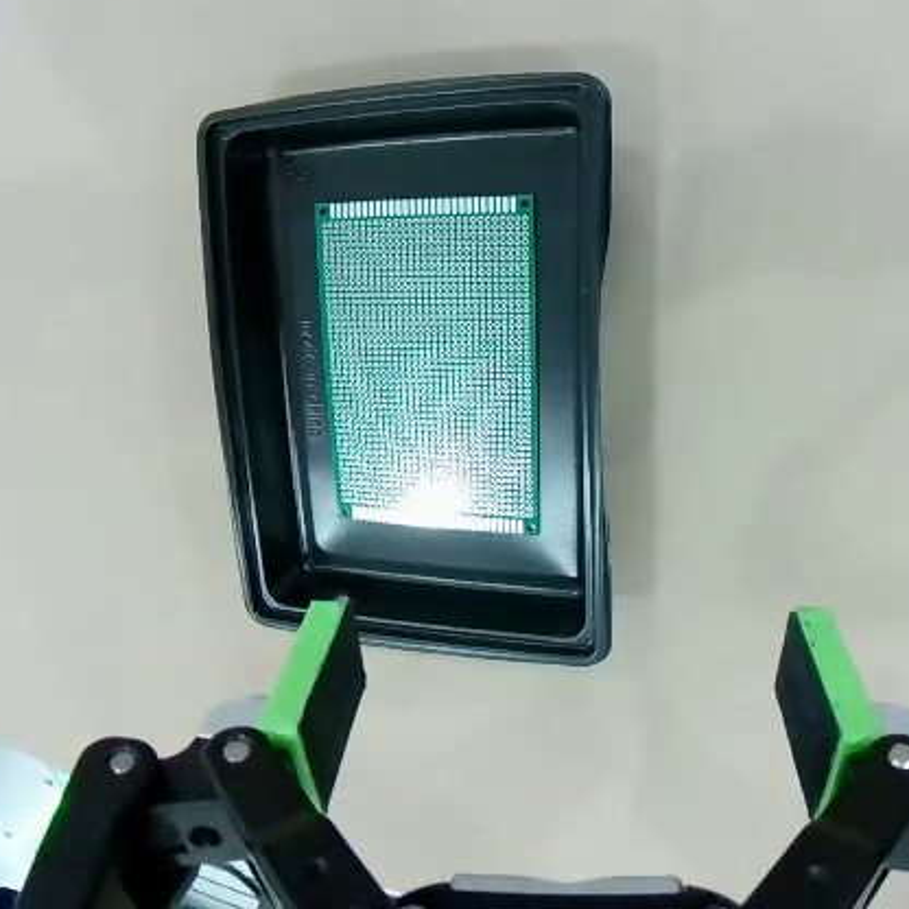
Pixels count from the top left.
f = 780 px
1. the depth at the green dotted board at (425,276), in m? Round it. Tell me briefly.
From the lens, the green dotted board at (425,276) is about 0.26 m away.
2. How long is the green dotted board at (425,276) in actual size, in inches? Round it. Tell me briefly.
The longest visible dimension of the green dotted board at (425,276) is 5 in.
